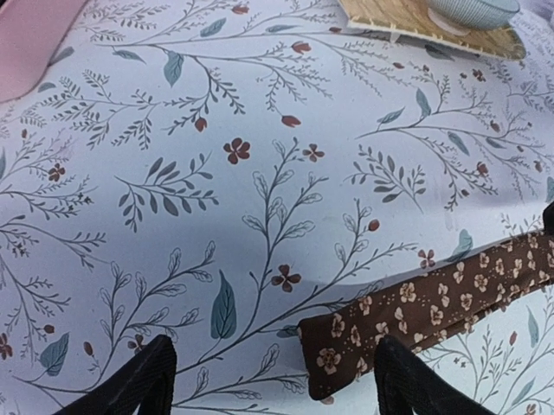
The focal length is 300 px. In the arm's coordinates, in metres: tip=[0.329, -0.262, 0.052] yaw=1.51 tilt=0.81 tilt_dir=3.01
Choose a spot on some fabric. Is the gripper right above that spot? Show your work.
Fabric: at (424, 310)
Going straight down, the gripper lands at: (268, 339)
Offset right in the picture ≈ 0.083 m
Offset up in the picture ≈ 0.010 m
Picture right, in the arm's axes = (cos(yaw), sin(yaw)) = (cos(1.51), sin(1.51)) = (0.061, 0.998)
Picture up, in the arm's axes = (-sin(yaw), cos(yaw)) = (-0.998, 0.061)
Move = offset right * picture right + offset up * picture up = 0.083 * (0.061, 0.998) + 0.010 * (-0.998, 0.061) = (-0.005, 0.083) m
New position = tip + move = (0.329, -0.262) + (-0.005, 0.083) = (0.324, -0.179) m
Length of the move = sqrt((-0.005)^2 + 0.083^2) = 0.083 m
Lined up (within 0.02 m)? 0.083 >= 0.02, so no
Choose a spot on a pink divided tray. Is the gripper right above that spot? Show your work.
Pink divided tray: at (41, 34)
Going straight down, the gripper lands at: (268, 339)
Offset right in the picture ≈ -0.219 m
Offset up in the picture ≈ 0.231 m
Picture right, in the arm's axes = (cos(yaw), sin(yaw)) = (cos(1.51), sin(1.51)) = (0.061, 0.998)
Picture up, in the arm's axes = (-sin(yaw), cos(yaw)) = (-0.998, 0.061)
Move = offset right * picture right + offset up * picture up = -0.219 * (0.061, 0.998) + 0.231 * (-0.998, 0.061) = (-0.244, -0.204) m
New position = tip + move = (0.329, -0.262) + (-0.244, -0.204) = (0.085, -0.466) m
Length of the move = sqrt((-0.244)^2 + (-0.204)^2) = 0.318 m
Lined up (within 0.02 m)? 0.318 >= 0.02, so no
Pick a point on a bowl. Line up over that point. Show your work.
Bowl: at (462, 16)
Going straight down, the gripper lands at: (268, 339)
Offset right in the picture ≈ 0.160 m
Offset up in the picture ≈ 0.228 m
Picture right, in the arm's axes = (cos(yaw), sin(yaw)) = (cos(1.51), sin(1.51)) = (0.061, 0.998)
Picture up, in the arm's axes = (-sin(yaw), cos(yaw)) = (-0.998, 0.061)
Move = offset right * picture right + offset up * picture up = 0.160 * (0.061, 0.998) + 0.228 * (-0.998, 0.061) = (-0.218, 0.174) m
New position = tip + move = (0.329, -0.262) + (-0.218, 0.174) = (0.111, -0.088) m
Length of the move = sqrt((-0.218)^2 + 0.174^2) = 0.279 m
Lined up before moving (within 0.02 m)? 0.279 >= 0.02, so no
